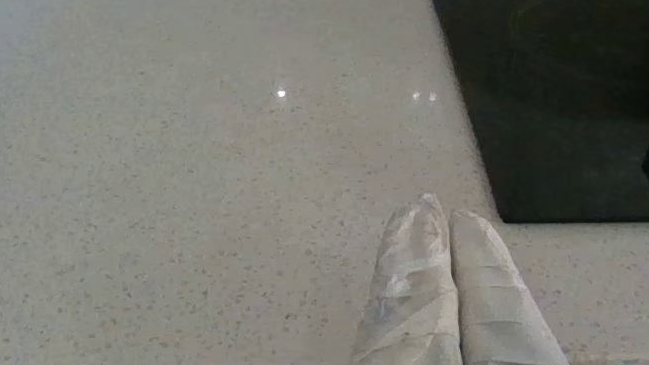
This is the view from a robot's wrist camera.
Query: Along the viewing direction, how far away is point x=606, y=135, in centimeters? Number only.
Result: 44.2
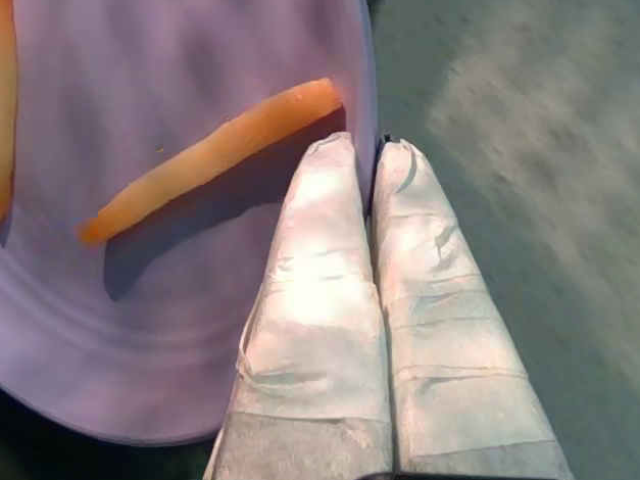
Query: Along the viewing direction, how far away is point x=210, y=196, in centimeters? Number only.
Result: 16.8
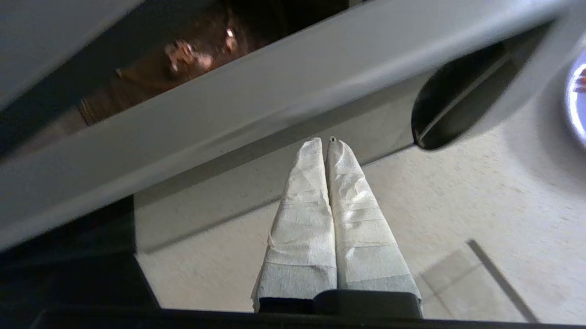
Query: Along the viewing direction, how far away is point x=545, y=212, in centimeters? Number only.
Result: 35.5
